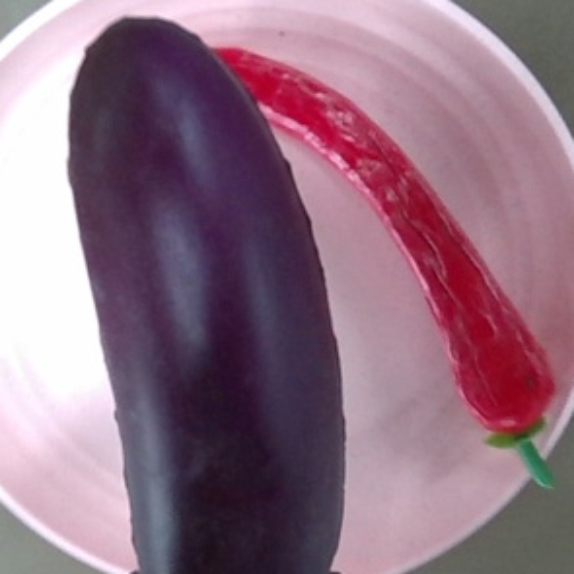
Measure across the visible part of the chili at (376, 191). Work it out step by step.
Physical size ≈ 12.7 cm
Endpoints: (287, 64), (541, 428)
Size in pixels = √((541 - 287)² + (428 - 64)²) = 444 px
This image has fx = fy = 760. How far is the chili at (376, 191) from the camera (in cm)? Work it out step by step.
Depth = focal length · physical size / size in pixels = 760 · 12.7 / 444 = 21.7 cm
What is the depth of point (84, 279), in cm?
23.1
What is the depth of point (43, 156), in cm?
21.6
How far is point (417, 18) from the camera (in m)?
0.192
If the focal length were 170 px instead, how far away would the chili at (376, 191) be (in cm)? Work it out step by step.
Depth = focal length · physical size / size in pixels = 170 · 12.7 / 444 = 4.9 cm
